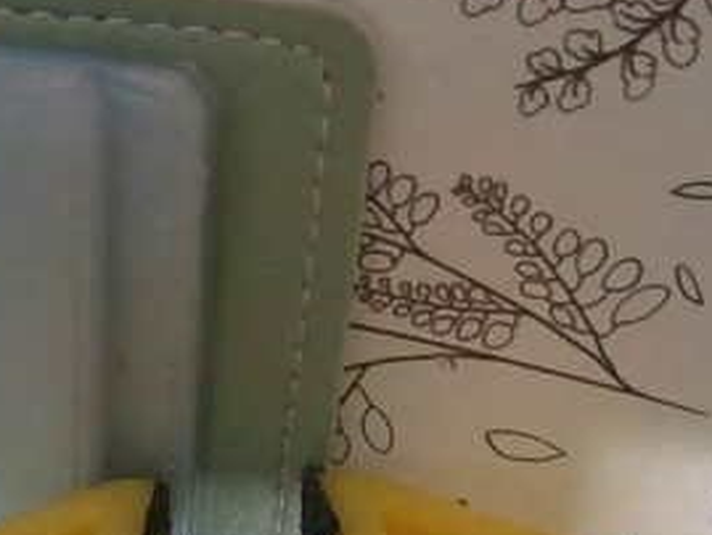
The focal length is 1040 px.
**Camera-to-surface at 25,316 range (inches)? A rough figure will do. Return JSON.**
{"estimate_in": 3}

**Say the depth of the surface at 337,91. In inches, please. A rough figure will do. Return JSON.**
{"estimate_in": 3}

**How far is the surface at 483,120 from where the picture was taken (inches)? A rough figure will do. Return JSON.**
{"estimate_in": 3}

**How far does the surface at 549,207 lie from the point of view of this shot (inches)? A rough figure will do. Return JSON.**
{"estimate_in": 3}

